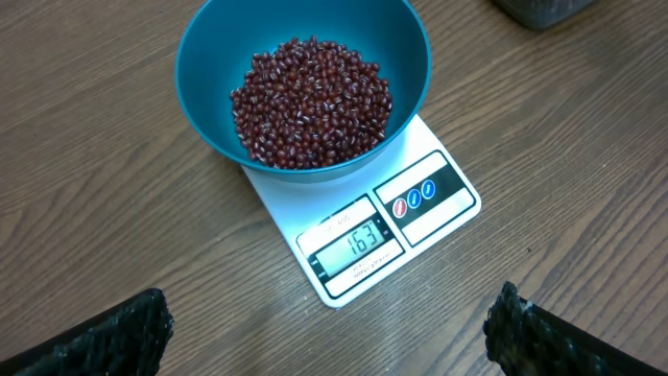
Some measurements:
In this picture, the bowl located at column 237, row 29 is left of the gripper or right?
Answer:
Left
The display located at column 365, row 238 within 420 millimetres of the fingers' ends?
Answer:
Yes
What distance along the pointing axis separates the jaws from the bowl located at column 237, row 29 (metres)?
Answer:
Approx. 0.221 metres
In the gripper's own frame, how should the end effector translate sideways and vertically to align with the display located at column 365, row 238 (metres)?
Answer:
0.024 metres to the right, 0.080 metres down
